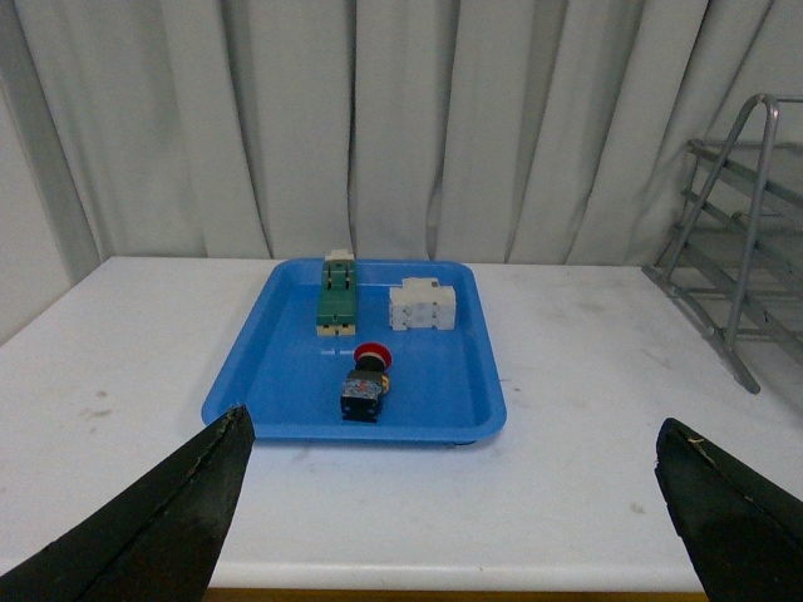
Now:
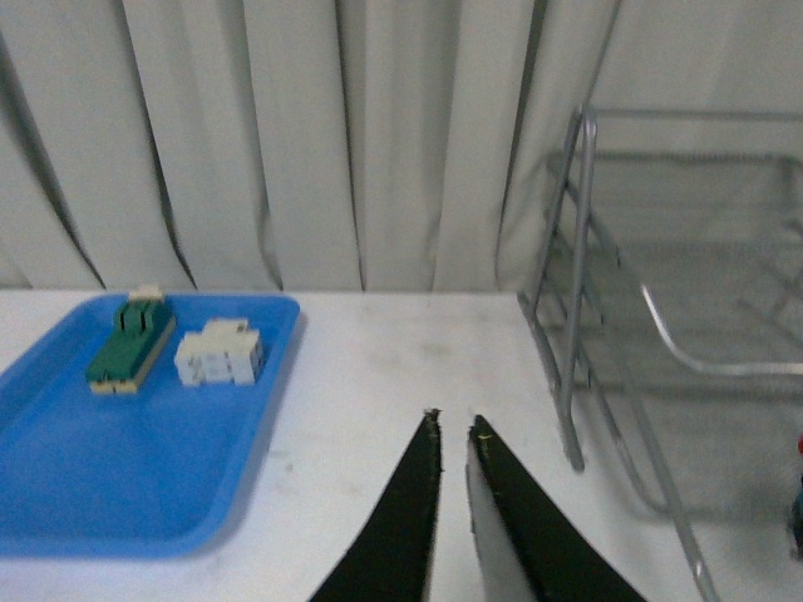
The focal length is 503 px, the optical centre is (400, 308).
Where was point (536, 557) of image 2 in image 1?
on the gripper
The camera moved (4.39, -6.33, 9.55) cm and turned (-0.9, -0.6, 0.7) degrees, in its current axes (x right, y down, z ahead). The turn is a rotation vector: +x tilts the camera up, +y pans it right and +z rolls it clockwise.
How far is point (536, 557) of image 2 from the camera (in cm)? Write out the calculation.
Same point in image 1: it moves with the camera, so can't triangulate
Estimated depth ≈ 6.4 cm
